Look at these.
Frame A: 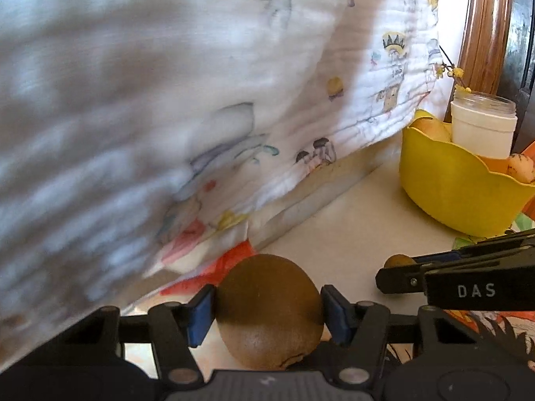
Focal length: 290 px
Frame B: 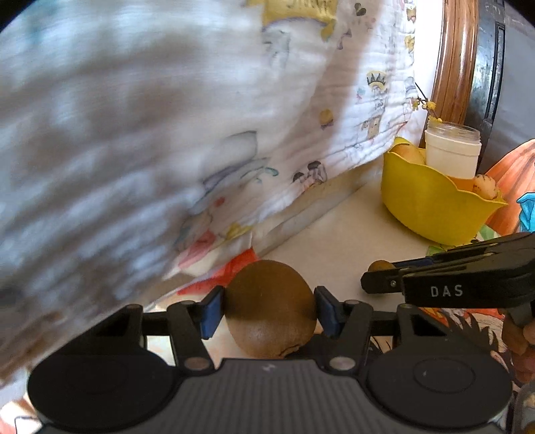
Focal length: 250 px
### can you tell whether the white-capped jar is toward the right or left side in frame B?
right

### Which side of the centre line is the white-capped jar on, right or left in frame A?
right

